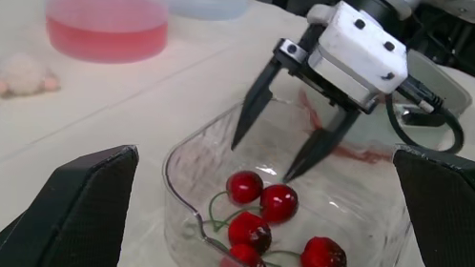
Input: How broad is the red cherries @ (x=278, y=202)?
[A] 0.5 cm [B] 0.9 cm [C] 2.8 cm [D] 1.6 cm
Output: [C]
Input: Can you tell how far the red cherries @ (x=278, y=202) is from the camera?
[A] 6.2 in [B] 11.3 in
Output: [B]
